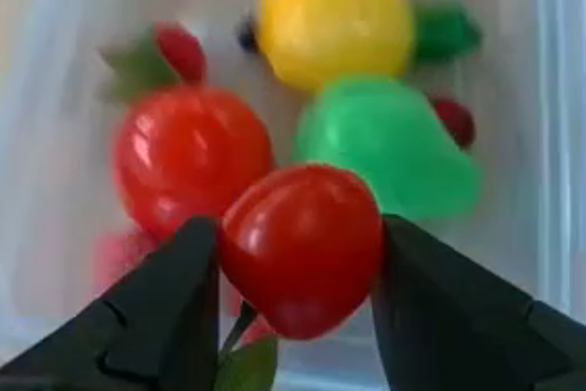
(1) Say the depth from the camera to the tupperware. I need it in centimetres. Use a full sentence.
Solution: The estimated depth of the tupperware from the camera is 23.6cm.
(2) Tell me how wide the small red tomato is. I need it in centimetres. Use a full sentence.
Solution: Side to side, the width of the small red tomato is about 2.5cm.
